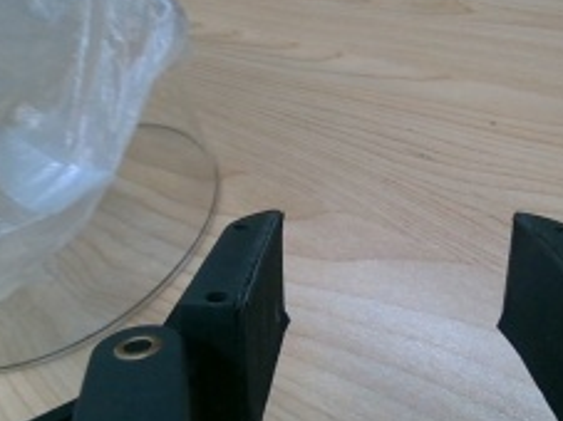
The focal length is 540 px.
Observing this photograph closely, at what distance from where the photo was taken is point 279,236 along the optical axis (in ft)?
0.338

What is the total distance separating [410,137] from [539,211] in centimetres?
6.7

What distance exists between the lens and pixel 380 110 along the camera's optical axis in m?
0.249

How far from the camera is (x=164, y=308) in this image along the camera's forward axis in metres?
0.202

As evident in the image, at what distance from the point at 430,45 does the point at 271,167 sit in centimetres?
11.1

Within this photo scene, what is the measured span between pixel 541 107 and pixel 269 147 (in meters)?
0.122

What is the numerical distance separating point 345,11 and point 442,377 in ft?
0.797

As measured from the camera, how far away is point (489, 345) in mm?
155

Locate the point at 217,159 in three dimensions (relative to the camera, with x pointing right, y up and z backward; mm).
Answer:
(-29, 24, -257)

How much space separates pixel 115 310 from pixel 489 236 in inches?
5.51

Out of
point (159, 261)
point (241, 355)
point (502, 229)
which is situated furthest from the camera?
point (159, 261)

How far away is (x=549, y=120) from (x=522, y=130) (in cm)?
1.2

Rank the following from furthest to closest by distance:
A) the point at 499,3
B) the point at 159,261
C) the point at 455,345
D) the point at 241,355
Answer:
1. the point at 499,3
2. the point at 159,261
3. the point at 455,345
4. the point at 241,355

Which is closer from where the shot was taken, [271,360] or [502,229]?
[271,360]

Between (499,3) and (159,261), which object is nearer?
(159,261)

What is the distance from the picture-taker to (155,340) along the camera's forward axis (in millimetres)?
70

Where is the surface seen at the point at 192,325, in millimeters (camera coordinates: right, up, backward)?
(-12, -15, -73)

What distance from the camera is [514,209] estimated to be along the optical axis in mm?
187

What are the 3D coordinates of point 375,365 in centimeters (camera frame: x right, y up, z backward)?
(2.9, -4.7, -16.2)

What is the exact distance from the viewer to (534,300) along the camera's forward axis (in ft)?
0.277

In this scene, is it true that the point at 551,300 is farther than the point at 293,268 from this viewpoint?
No

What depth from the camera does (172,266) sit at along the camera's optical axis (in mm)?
217

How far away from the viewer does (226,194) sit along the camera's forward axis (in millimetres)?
238
